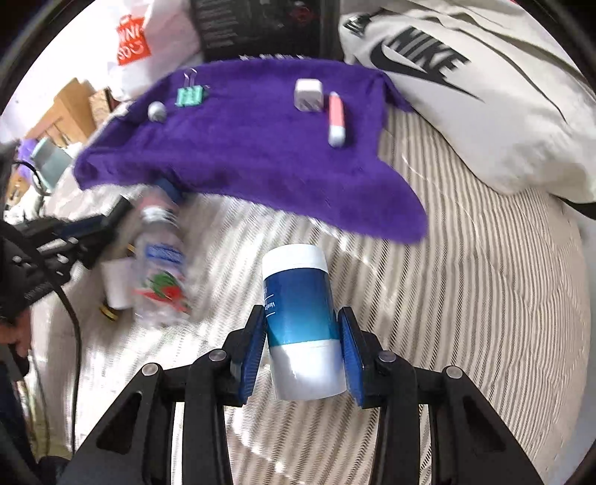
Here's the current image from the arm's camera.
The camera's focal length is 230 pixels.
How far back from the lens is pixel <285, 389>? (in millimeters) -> approx. 83 millimeters
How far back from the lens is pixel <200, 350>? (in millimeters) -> approx. 124 millimeters
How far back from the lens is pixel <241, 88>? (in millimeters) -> approx. 236 millimeters
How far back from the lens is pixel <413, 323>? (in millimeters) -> approx. 127 millimeters
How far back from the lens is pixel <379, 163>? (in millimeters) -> approx. 126 millimeters
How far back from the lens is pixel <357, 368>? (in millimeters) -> approx. 71 millimeters
